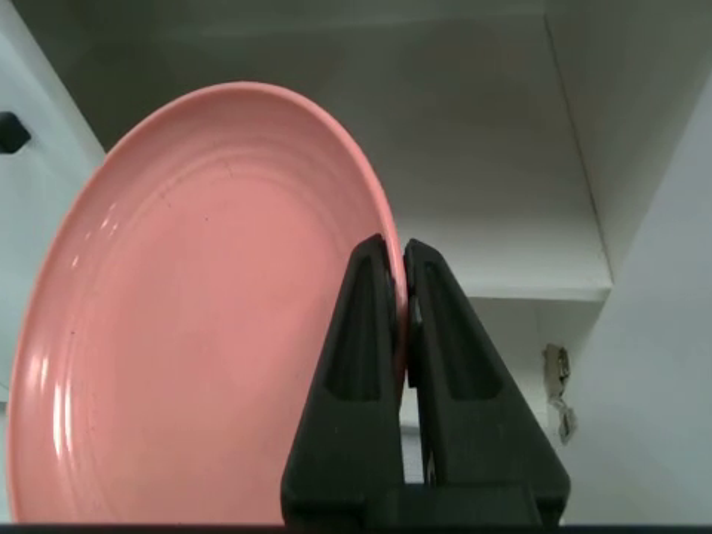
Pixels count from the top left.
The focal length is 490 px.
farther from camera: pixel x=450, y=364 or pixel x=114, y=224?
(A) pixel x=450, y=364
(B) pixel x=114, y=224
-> B
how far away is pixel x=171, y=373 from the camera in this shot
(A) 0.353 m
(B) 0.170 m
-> B
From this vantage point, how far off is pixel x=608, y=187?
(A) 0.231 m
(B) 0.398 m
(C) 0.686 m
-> B
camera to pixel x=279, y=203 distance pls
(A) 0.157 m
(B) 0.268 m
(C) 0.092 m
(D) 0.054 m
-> A
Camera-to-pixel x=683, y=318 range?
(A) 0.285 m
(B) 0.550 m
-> A
